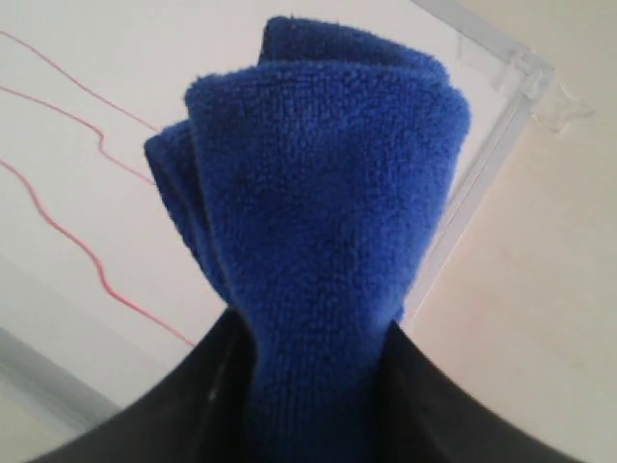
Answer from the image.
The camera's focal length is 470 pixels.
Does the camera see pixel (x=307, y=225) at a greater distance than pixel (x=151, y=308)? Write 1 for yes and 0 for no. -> 0
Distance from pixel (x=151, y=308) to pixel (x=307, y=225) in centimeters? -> 18.2
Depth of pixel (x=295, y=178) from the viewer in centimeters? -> 8.8
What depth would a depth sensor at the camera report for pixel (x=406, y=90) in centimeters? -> 9.2
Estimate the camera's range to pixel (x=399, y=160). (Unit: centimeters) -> 9.1
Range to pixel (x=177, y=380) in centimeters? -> 7.7
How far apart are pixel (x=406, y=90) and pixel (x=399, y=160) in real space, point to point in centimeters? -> 1.4
